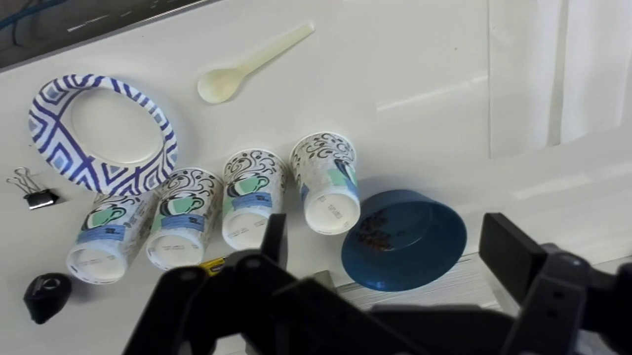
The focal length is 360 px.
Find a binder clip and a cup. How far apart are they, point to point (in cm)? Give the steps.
Binder clip: at (40, 197), depth: about 47.1 cm
Cup: at (323, 152), depth: about 42.6 cm
Difference in the image plane: about 37.2 cm
Depth difference = 47.1 - 42.6 = 4.5 cm
Distance = sqrt(difference in the image plane^2 + depth difference^2) = sqrt(37.2^2 + 4.5^2) = 37.5 cm
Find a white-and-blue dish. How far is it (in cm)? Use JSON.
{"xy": [110, 178], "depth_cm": 45.0}
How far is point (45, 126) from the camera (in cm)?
39.7
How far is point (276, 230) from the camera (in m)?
0.138
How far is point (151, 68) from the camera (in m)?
0.400
